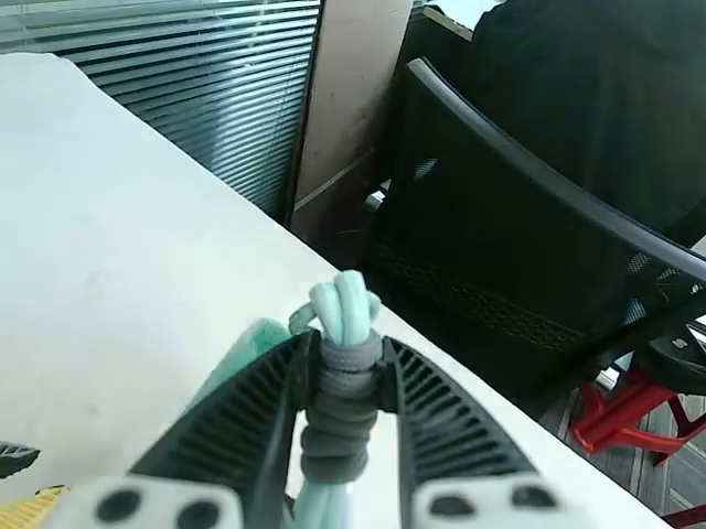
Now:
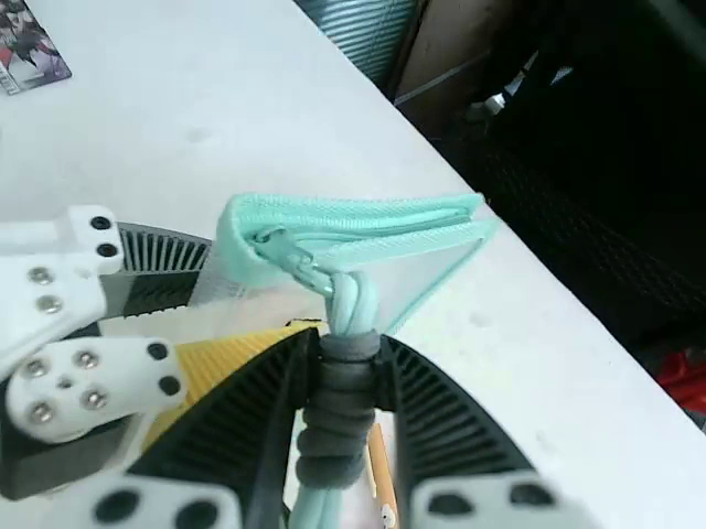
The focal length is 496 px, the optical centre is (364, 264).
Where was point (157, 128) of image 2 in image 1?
[61, 277]
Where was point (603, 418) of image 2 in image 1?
hidden
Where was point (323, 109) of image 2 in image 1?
[215, 235]
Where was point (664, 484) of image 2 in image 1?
hidden
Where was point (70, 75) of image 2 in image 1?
out of view
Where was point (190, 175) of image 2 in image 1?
[96, 314]
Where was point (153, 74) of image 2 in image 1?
[55, 230]
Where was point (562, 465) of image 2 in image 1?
hidden
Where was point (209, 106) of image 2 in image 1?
[108, 249]
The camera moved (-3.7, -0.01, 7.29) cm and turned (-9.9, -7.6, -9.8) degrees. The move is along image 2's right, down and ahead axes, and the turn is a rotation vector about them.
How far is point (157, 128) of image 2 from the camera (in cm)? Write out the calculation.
Match in image 1: (61, 277)
Lens distortion: small
Without the rotation = (61, 277) rotated by (9.9, 7.6, 9.8) degrees = (149, 149)
Parallax in y = 149 − 128 = 21 px
Pixels from centre = 149 − 264 = -115 px
Depth = (focal length × move down − pixels from centre × move ahead) ÷ parallax = (496 × (-0.01) − (-115) × 7.29) ÷ 21 = (-4.96 − (-838.35)) ÷ 21 = 833.39 ÷ 21 = 39.7 cm
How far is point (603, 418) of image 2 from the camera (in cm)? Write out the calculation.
Match in image 1: hidden, so can't triangulate
Depth ≈ 41.4 cm
